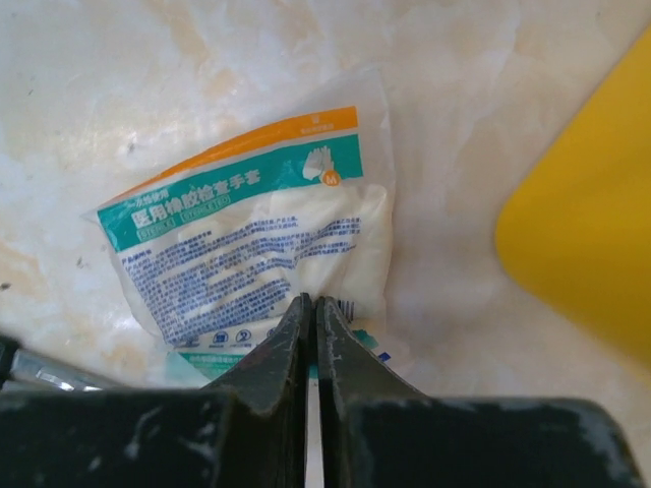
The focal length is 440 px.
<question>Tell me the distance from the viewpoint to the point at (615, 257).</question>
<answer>About 9.7 centimetres.</answer>
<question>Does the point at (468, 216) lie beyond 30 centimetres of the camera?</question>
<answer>No.</answer>
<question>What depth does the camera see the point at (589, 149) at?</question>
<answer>About 12.6 centimetres.</answer>
